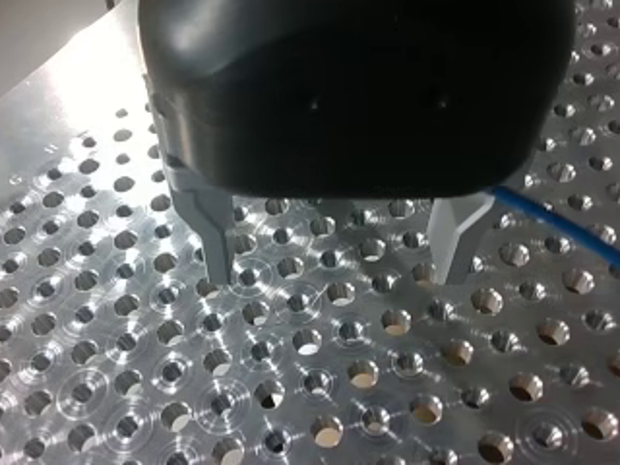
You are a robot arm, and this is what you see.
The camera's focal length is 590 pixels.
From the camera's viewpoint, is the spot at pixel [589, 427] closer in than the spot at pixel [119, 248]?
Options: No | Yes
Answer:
Yes
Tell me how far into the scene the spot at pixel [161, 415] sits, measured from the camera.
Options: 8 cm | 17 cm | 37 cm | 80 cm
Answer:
17 cm
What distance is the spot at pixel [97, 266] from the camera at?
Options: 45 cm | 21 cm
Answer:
21 cm
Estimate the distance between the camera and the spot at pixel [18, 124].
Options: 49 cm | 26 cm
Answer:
26 cm
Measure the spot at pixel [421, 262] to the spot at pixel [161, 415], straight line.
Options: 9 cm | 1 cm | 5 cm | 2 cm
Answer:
9 cm
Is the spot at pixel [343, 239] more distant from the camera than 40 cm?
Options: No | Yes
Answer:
No
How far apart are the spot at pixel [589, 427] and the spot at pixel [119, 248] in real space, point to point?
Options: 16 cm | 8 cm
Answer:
16 cm
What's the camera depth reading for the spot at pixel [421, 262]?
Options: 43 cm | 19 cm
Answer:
19 cm
